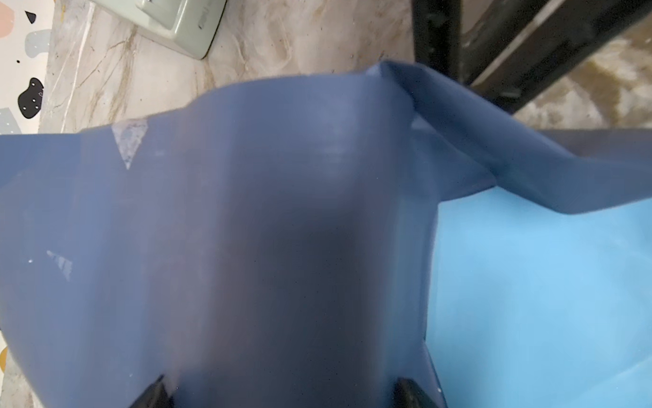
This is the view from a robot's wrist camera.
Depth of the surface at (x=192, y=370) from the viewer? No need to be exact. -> About 8 cm.
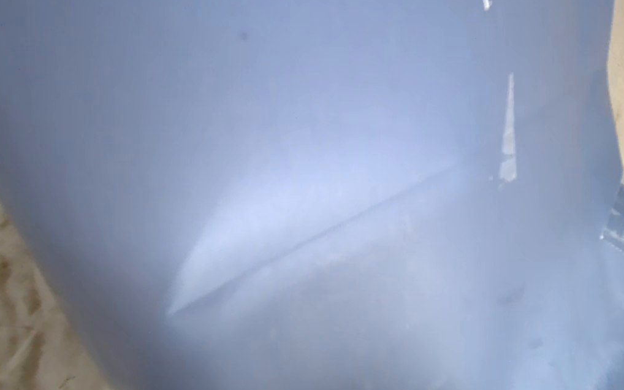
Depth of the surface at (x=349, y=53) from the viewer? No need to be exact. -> About 6 cm.
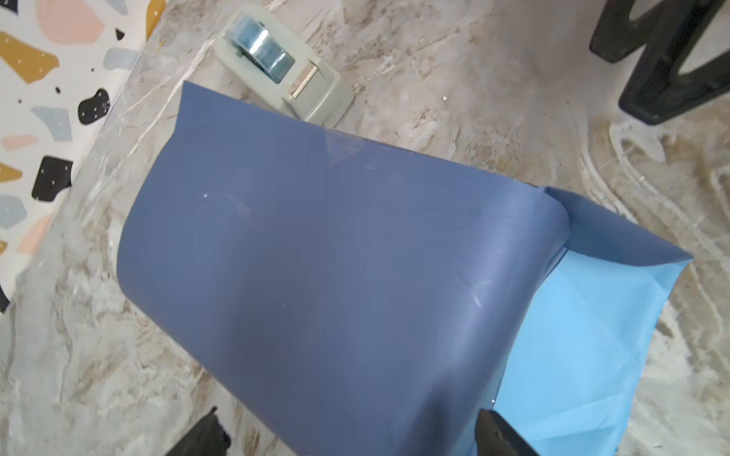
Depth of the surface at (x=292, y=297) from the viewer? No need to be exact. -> About 15 cm.
